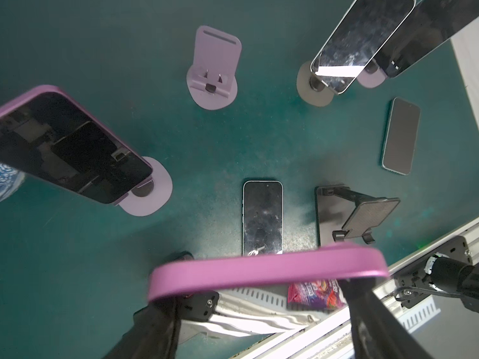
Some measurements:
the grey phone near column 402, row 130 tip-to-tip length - 0.149 meters
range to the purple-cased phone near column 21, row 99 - 0.152 meters
